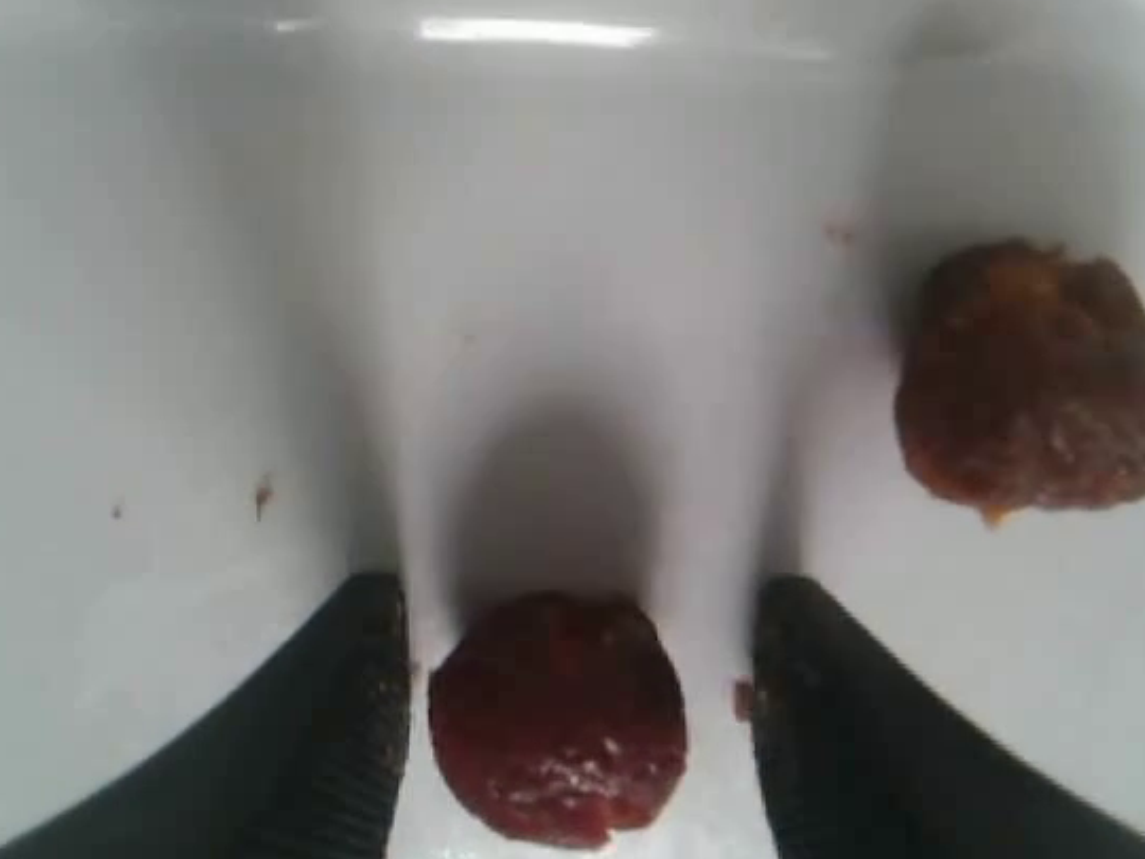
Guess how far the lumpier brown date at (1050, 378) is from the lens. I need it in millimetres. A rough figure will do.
96mm
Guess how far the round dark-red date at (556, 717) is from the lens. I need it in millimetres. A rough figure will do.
102mm
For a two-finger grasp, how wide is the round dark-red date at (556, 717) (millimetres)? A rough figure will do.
26mm
